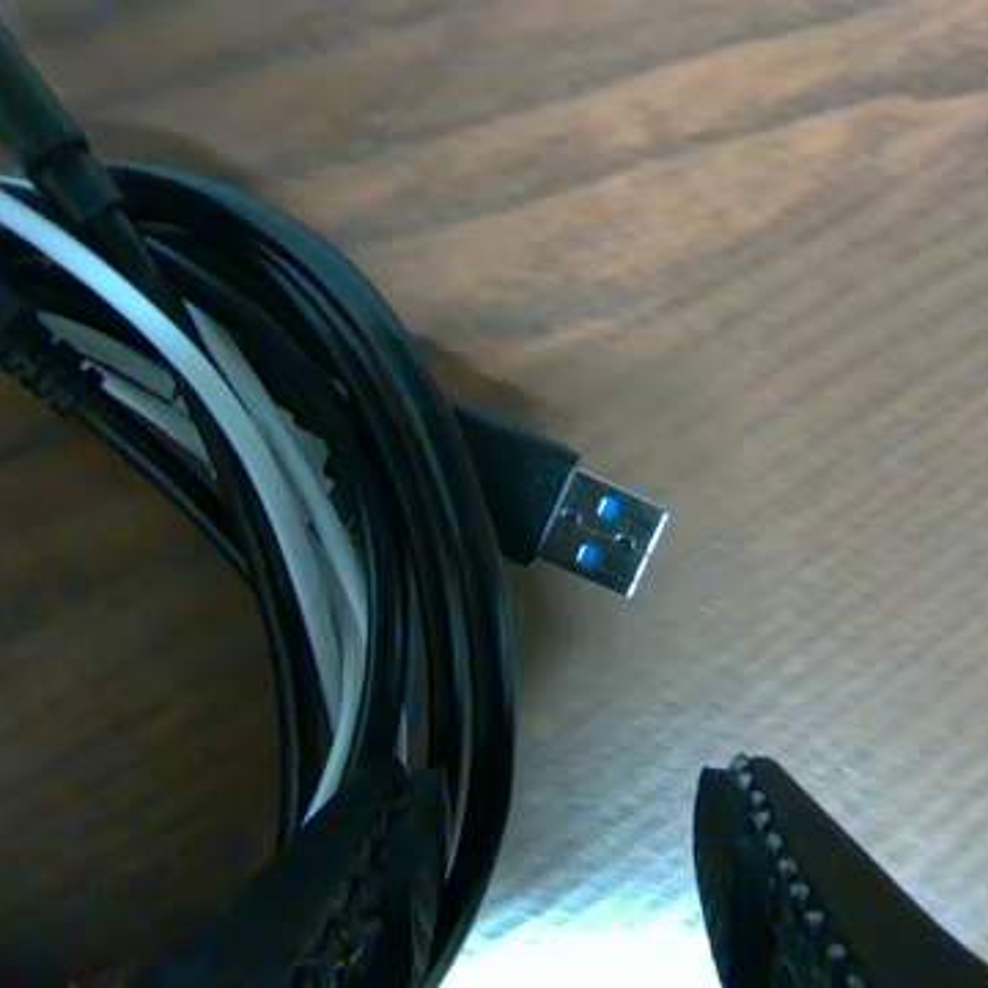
end effector advance needed to reach the blue-tongued USB plug at column 605, row 531 (centimetres)	4
side shift to align with the coil at column 473, row 687 (centimetres; positive means right)	-1
